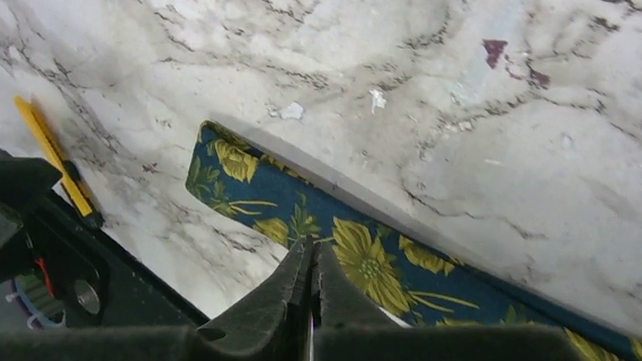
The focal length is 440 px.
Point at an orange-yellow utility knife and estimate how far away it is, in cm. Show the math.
Position in the image: (73, 184)
Opposite edges: (26, 102), (98, 227)
Size in the image = √((98 - 26)² + (227 - 102)²) = 144 px
True size ≈ 9.9 cm
Distance from the camera = focal length × true size / size in the image = 440 × 9.9 / 144 = 30.2 cm
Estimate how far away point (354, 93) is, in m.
0.176
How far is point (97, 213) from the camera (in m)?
0.300
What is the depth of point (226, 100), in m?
0.211
